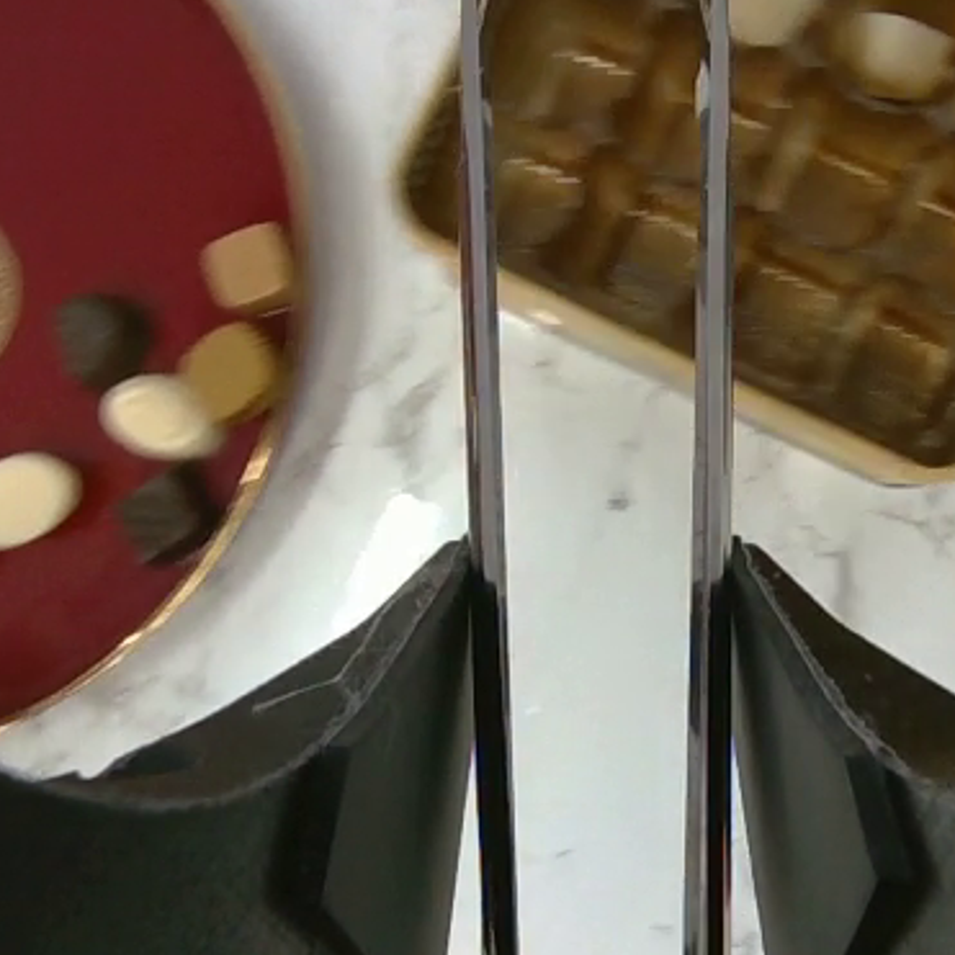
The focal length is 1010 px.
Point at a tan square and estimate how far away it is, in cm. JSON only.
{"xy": [248, 261], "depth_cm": 32.8}
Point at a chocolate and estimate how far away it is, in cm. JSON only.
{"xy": [106, 335], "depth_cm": 32.4}
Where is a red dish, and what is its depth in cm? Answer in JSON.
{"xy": [14, 60], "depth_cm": 35.5}
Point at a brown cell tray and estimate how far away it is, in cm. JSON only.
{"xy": [917, 232], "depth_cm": 31.3}
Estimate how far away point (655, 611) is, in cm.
31.8
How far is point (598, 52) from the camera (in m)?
0.325
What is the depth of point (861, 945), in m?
0.069
